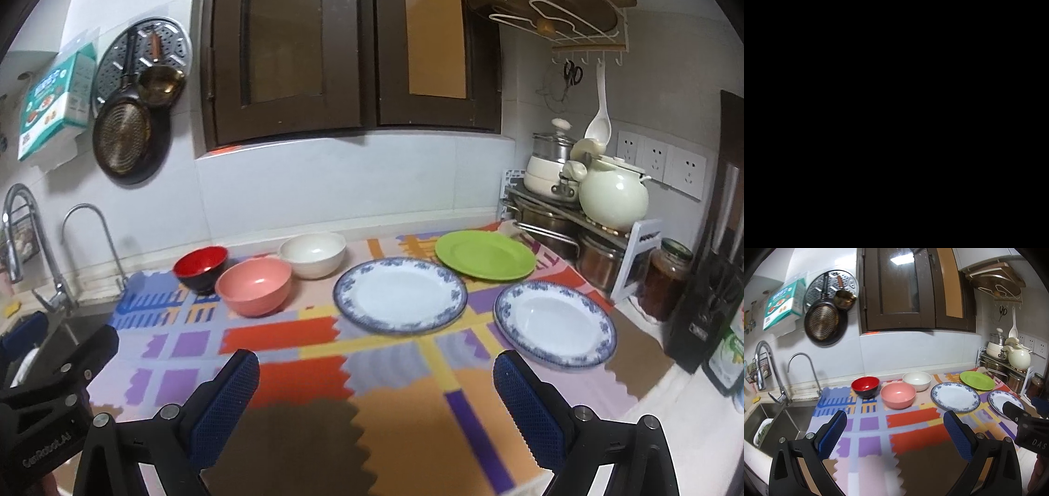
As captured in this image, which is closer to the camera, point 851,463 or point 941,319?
point 851,463

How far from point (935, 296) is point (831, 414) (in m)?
0.742

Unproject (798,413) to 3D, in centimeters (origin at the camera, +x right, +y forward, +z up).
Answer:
(-45.4, 38.7, -16.5)

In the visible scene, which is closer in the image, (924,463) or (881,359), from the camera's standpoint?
(924,463)

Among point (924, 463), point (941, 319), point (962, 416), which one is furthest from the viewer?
point (941, 319)

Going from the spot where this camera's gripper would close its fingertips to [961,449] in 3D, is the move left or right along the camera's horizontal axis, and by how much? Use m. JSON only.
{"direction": "right", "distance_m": 0.050}

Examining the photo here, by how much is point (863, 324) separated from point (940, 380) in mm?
464

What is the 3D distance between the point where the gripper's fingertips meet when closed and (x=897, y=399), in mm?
300

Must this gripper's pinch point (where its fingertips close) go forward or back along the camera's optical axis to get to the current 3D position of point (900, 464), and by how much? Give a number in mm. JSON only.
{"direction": "forward", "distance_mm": 79}

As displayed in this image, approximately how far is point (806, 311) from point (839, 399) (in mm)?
439

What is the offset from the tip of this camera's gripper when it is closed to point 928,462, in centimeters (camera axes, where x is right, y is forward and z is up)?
(7.6, 7.6, -15.7)

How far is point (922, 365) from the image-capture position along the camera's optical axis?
0.586m

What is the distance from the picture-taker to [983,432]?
246mm

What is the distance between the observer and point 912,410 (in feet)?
1.252

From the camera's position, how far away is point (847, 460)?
21.4cm

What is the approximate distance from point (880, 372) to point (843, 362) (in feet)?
0.613

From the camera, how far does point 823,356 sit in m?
0.471

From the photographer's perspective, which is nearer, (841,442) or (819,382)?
(841,442)

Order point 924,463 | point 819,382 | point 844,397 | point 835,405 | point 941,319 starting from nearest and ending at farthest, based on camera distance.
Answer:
1. point 924,463
2. point 835,405
3. point 844,397
4. point 819,382
5. point 941,319

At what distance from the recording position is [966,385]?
19.47 inches

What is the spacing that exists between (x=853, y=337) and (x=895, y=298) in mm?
274

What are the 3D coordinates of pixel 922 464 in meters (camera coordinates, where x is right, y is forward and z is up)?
(0.061, 0.204, -0.193)

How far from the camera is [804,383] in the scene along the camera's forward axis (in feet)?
1.626

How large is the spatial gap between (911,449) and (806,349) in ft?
1.931

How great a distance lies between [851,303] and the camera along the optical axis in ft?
1.208

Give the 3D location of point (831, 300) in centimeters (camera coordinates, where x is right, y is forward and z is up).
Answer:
(-26.1, 34.7, 31.4)

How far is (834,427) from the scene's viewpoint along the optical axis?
0.259ft
